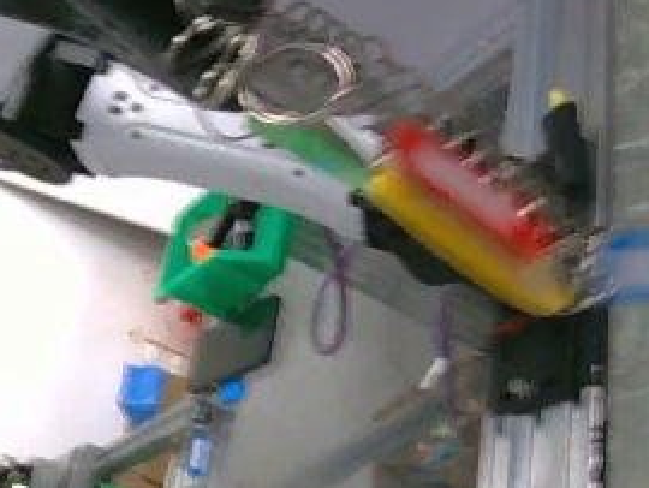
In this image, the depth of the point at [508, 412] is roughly 611 millimetres.
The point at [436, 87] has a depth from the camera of 908 millimetres.
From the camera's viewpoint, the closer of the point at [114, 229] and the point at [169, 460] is the point at [169, 460].
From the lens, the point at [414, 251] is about 577 millimetres away.
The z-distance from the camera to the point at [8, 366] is 2756 millimetres.
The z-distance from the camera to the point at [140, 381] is 2826 millimetres.
